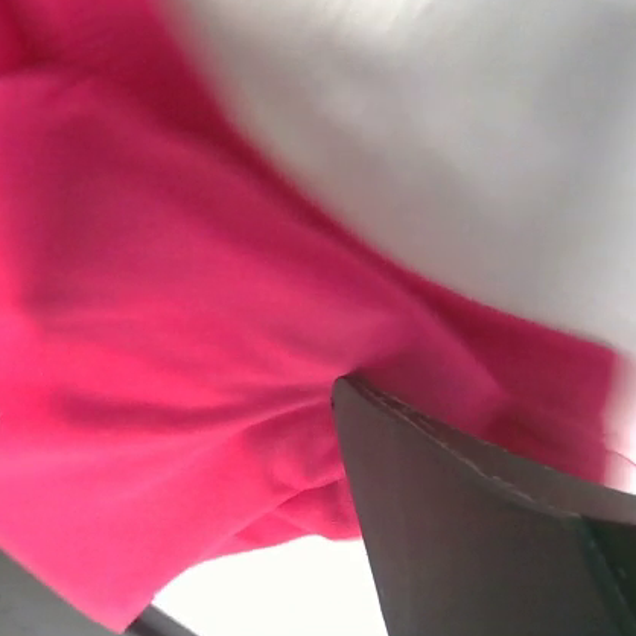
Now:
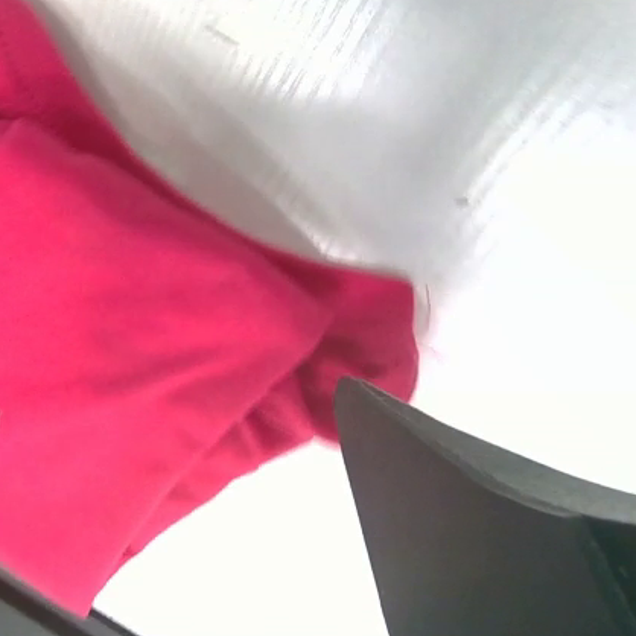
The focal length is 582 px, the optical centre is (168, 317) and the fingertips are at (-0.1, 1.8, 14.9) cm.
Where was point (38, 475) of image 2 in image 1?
[84, 497]
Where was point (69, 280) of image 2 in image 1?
[137, 292]
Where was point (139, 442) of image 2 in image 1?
[208, 478]
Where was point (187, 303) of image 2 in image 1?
[297, 336]
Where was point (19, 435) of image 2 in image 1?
[63, 453]
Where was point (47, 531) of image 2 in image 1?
[91, 554]
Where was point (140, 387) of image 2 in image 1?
[221, 419]
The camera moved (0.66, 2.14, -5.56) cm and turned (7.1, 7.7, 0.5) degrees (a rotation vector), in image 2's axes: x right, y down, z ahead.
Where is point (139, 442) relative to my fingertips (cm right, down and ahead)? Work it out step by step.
Match in image 1: (208, 478)
Lens distortion: small
Without the rotation = (208, 478) rotated by (-7.1, -7.7, -0.5) degrees = (131, 559)
Shift in y = 559 - 442 = 117 px
Pixels from centre = 559 - 317 = 242 px
Depth = (focal length * move down - pixels from centre * move ahead) / shift = (582 * 2.14 - 242 * (-5.56)) / 117 = (1245.48 - (-1345.52)) / 117 = 2591 / 117 = 22.1 cm
Right of the camera = (x - centre x) * depth / focal length = (139 - 168) * 22.1 / 582 = -1.1 cm
Down from the camera = (y - centre y) * depth / focal length = (442 - 317) * 22.1 / 582 = 4.7 cm
From the fingertips = (right, down, depth) - fingertips = (-1.1, 4.7, 22.1) - (-0.1, 1.8, 14.9) = (-1.0, 2.9, 7.2) cm
Would the fingertips close on that exact spot? no
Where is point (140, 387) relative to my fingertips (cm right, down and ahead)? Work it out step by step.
Match in image 1: (221, 419)
Lens distortion: small
Without the rotation = (221, 419) rotated by (-7.1, -7.7, -0.5) degrees = (144, 495)
Shift in y = 495 - 387 = 108 px
Pixels from centre = 495 - 317 = 178 px
Depth = (focal length * move down - pixels from centre * move ahead) / shift = (582 * 2.14 - 178 * (-5.56)) / 108 = (1245.48 - (-989.68)) / 108 = 2235.16 / 108 = 20.7 cm
Right of the camera = (x - centre x) * depth / focal length = (140 - 168) * 20.7 / 582 = -1.0 cm
Down from the camera = (y - centre y) * depth / focal length = (387 - 317) * 20.7 / 582 = 2.5 cm
From the fingertips = (right, down, depth) - fingertips = (-1.0, 2.5, 20.7) - (-0.1, 1.8, 14.9) = (-0.9, 0.7, 5.8) cm
Would the fingertips close on that exact spot? no
